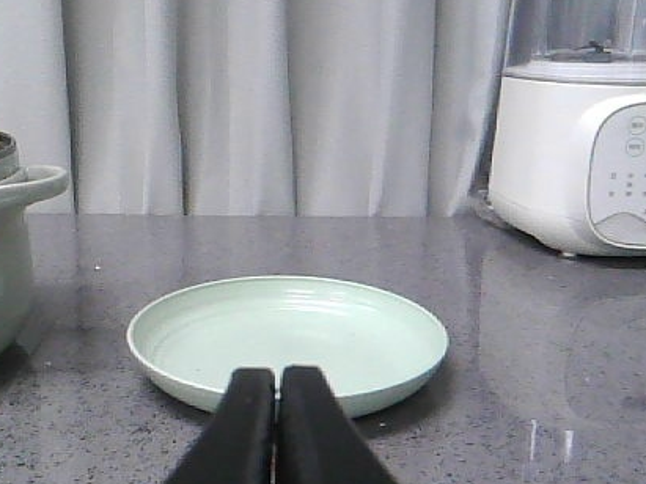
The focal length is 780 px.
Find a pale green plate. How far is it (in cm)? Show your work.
Pixel: (371, 340)
Edge pixels: (127, 339), (445, 349)
Span in the image = sqrt((445 - 127)^2 + (349 - 339)^2) = 318 px
Physical span ≈ 19.0 cm
Distance from the camera = focal length * physical span / span in the image = 780 * 19.0 / 318 = 46.6 cm
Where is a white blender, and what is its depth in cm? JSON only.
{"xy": [623, 140], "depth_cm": 67.1}
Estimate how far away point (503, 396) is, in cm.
46.0
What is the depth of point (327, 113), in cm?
88.0
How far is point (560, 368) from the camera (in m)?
0.500
